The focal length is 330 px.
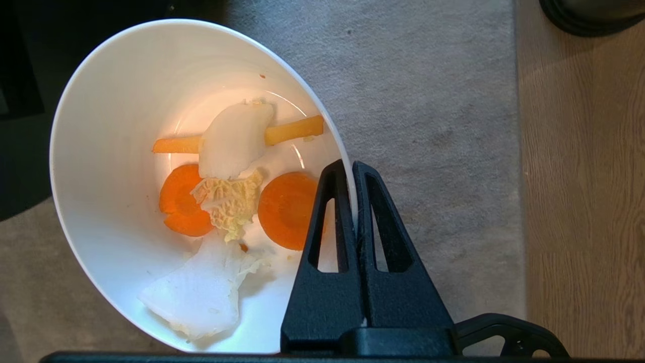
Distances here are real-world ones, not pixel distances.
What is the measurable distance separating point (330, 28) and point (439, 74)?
255mm

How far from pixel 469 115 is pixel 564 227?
12.76 inches

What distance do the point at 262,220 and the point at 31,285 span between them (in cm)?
119.2

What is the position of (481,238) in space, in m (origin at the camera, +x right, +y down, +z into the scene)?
(0.355, 0.123, 0.733)

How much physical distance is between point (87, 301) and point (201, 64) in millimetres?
1092

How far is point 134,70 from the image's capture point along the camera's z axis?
123 mm

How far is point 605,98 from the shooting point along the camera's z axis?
64.8 cm

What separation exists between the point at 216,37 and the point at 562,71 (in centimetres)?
77.1

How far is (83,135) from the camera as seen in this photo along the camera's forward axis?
12.7cm

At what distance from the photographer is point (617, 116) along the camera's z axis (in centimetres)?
65.1

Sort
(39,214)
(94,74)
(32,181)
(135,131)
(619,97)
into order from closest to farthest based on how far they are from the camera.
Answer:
(94,74), (135,131), (32,181), (619,97), (39,214)

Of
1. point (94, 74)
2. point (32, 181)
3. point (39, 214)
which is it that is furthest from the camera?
point (39, 214)

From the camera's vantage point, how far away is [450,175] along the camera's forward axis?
0.720 metres

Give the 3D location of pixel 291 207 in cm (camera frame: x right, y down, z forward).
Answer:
(-1.5, 1.1, 14.3)

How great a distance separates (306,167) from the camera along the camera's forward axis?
14.8 centimetres

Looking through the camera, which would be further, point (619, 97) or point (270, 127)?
point (619, 97)

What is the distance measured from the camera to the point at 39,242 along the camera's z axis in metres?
0.912

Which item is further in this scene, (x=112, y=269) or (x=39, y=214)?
(x=39, y=214)

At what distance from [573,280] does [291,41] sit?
0.827 m

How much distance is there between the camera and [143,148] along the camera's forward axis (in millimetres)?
150

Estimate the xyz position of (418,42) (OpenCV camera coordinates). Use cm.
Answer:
(19.8, -29.8, 68.3)

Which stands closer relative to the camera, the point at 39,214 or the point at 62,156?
the point at 62,156

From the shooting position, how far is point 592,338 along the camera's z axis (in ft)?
2.413
